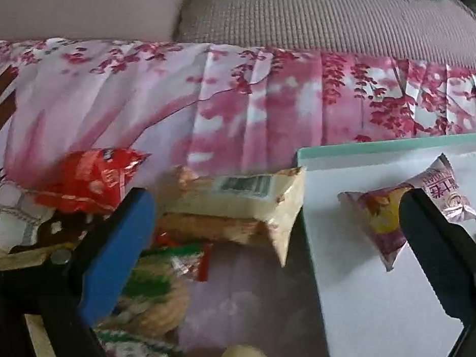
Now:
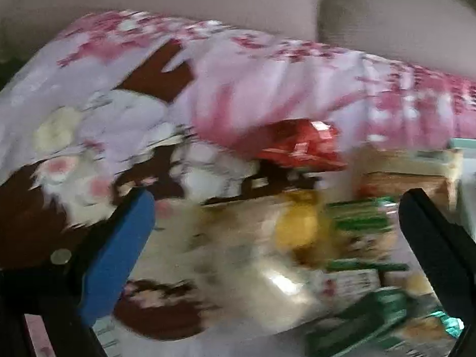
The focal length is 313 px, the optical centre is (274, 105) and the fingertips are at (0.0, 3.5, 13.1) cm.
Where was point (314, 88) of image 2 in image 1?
[130, 102]
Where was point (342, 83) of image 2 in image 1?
[167, 89]
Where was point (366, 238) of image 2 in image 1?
[133, 309]
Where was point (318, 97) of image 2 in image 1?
[133, 113]
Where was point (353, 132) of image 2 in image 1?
[169, 153]
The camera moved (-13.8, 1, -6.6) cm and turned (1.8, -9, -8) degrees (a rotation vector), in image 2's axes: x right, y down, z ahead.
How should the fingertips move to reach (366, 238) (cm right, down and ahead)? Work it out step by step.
Match in image 1: (133, 309)
Lens distortion: too large to triangulate
Depth ~ 20.6 cm
Right of the camera ~ 6.6 cm
Down from the camera ~ 9.7 cm
From the fingertips = (right, down, depth) - fingertips = (6.6, 9.7, 20.6) - (0.0, 3.5, 13.1) = (6.6, 6.2, 7.5) cm
If I closed now, would that point be between the fingertips? no
